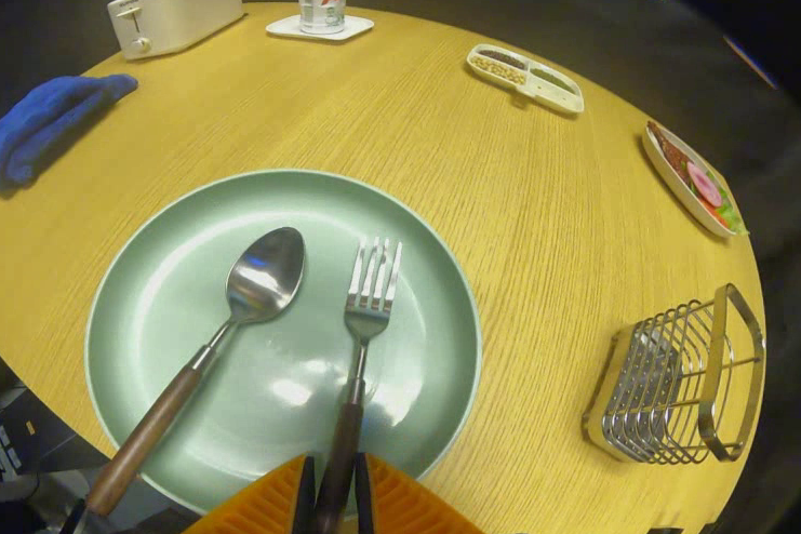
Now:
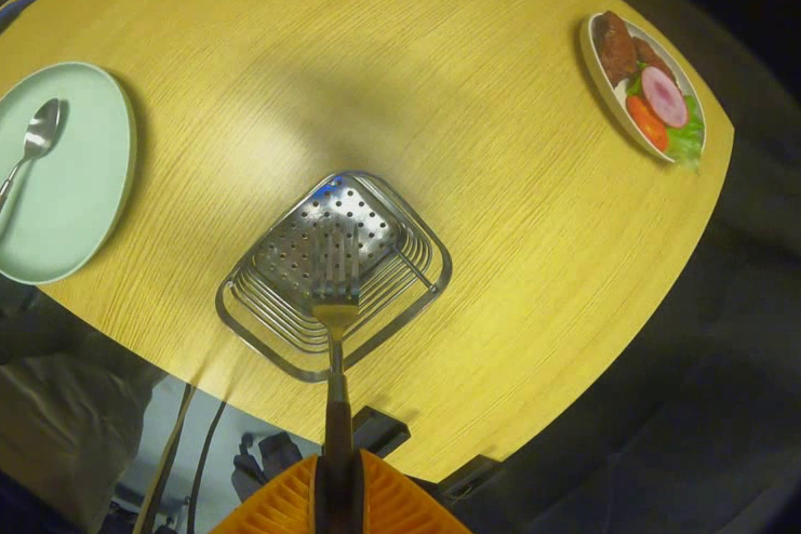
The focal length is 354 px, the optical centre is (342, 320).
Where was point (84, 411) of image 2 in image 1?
hidden
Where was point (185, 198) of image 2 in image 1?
hidden
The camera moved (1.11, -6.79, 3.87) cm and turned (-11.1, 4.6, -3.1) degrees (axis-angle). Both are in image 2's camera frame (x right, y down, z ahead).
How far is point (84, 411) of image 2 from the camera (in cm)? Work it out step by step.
Match in image 1: hidden, so can't triangulate
Estimated depth ≈ 33.6 cm
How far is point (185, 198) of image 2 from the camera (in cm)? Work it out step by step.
Match in image 1: hidden, so can't triangulate
Estimated depth ≈ 22.3 cm
